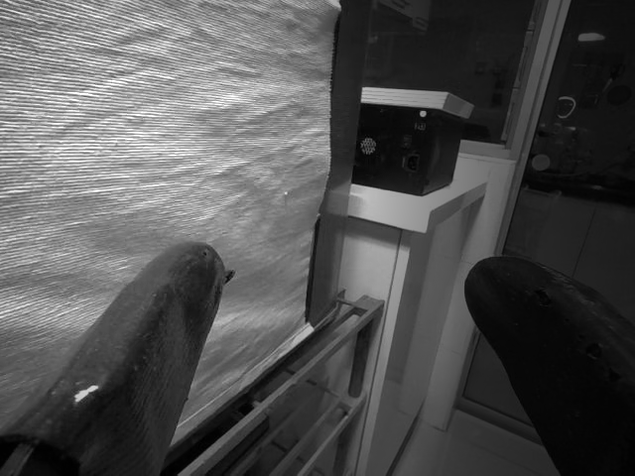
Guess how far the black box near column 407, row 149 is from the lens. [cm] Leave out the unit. 64.9
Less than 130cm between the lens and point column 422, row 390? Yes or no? yes
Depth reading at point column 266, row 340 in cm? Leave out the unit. 37.2
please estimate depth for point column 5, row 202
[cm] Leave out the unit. 16.9
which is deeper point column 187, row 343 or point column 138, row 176 point column 138, row 176
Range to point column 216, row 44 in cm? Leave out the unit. 24.2
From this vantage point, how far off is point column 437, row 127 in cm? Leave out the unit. 62.7
